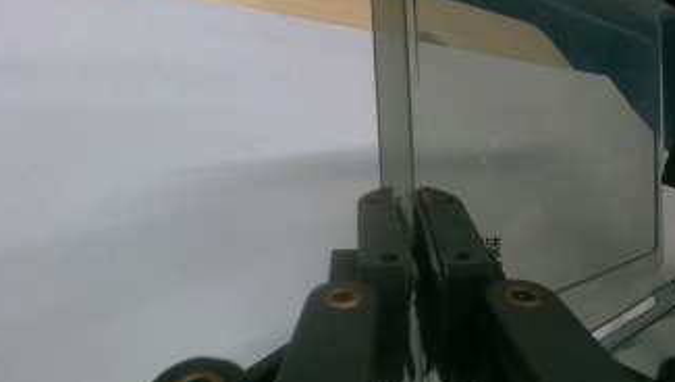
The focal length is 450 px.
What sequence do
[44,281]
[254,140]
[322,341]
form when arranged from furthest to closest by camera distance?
[254,140] > [44,281] > [322,341]

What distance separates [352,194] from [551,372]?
136 mm

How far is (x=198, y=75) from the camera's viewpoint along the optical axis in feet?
0.60

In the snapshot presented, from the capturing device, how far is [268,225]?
0.16 meters

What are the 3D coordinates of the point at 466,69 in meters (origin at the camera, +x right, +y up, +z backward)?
(0.045, 0.043, -0.156)

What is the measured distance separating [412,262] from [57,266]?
0.308 feet

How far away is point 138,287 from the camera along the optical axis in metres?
0.12

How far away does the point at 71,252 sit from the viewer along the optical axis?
0.12 m

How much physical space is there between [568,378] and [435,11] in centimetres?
12.4

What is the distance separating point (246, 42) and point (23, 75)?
0.09m

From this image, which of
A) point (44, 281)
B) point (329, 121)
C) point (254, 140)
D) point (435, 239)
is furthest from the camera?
point (329, 121)

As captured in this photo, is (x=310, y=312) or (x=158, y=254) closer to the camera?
(x=310, y=312)

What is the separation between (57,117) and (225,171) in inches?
2.09

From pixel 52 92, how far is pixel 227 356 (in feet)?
0.33

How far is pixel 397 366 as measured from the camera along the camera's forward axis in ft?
0.25

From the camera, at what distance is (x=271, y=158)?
176mm

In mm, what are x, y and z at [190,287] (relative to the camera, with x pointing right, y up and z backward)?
(-43, -28, -132)

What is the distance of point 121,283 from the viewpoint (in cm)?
12.4

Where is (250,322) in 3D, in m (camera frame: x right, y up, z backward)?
(-0.026, -0.039, -0.135)

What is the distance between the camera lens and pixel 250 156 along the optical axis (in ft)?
0.56

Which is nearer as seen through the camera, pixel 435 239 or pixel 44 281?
pixel 435 239

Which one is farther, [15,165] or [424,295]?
[15,165]

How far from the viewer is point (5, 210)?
0.12m
